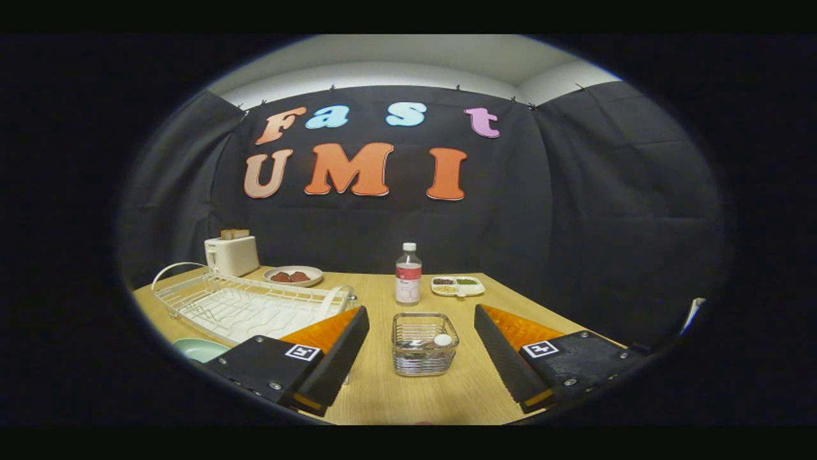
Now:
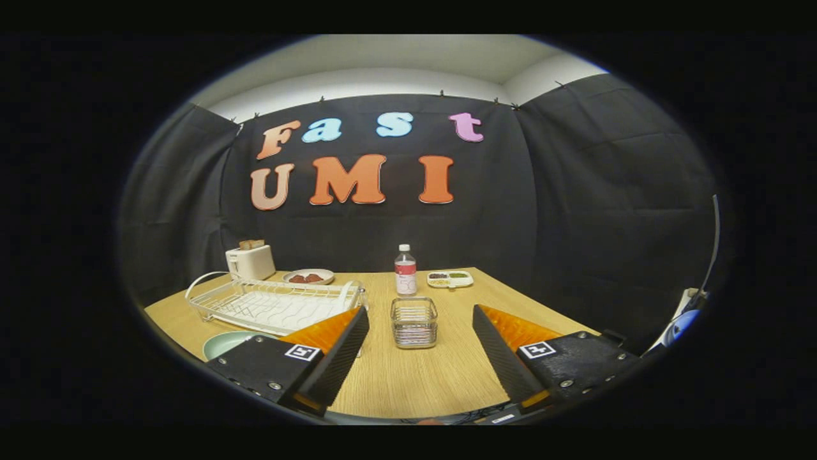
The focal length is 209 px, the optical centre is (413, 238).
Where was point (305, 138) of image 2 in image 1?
[309, 124]
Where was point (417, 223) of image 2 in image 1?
[421, 220]
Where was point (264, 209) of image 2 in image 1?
[255, 196]
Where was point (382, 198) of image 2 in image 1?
[385, 190]
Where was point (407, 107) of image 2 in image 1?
[421, 98]
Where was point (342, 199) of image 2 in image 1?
[340, 189]
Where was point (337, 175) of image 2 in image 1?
[338, 163]
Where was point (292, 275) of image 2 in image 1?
[275, 272]
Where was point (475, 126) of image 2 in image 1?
[491, 122]
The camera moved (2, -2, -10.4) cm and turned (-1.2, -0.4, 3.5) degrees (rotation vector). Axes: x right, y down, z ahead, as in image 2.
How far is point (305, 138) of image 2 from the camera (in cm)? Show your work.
Match in image 1: (309, 124)
Lens distortion: too large to triangulate
Estimated depth ≈ 84.5 cm
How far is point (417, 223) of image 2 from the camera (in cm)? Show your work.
Match in image 1: (421, 220)
Lens distortion: small
Corrected for the turn = (421, 220) rotated by (1.2, 0.4, -3.5) degrees = (421, 215)
Parallax in y = 215 − 223 = -8 px, too small to triangulate
Estimated depth ≈ 90.0 cm
